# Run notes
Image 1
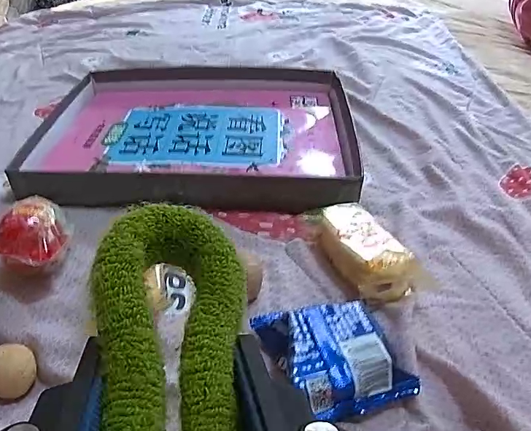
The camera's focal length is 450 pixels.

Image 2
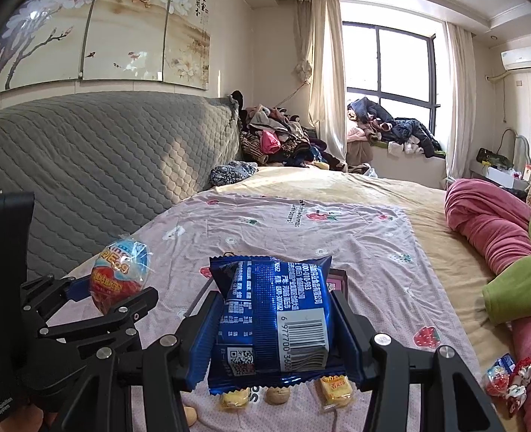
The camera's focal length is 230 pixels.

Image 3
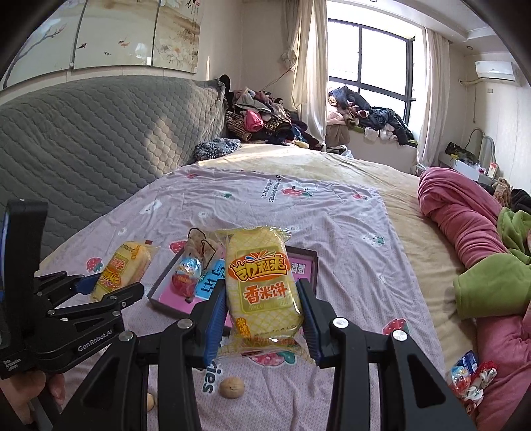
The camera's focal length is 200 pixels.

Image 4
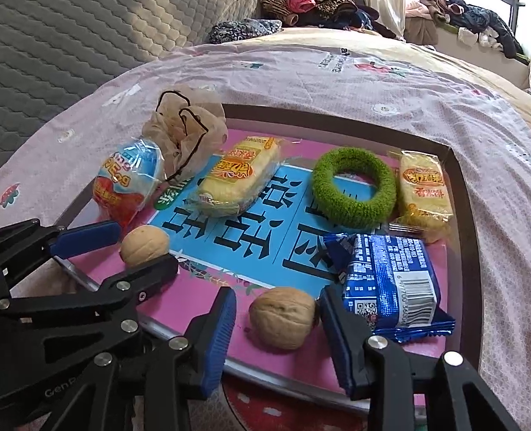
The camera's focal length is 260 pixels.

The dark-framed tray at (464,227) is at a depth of 14.4 cm.
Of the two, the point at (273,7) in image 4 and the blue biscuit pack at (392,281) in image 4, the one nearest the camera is the blue biscuit pack at (392,281) in image 4.
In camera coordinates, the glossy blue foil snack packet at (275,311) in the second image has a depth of 9.5 cm.
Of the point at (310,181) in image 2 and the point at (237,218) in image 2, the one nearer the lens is the point at (237,218) in image 2.
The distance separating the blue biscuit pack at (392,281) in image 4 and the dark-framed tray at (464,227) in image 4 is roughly 8.4 cm.
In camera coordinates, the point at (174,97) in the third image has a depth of 95.4 cm.
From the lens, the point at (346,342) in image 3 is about 6.1 cm away.
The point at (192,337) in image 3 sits 6.8 cm from the camera.
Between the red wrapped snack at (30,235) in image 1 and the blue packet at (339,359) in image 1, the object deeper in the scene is the red wrapped snack.
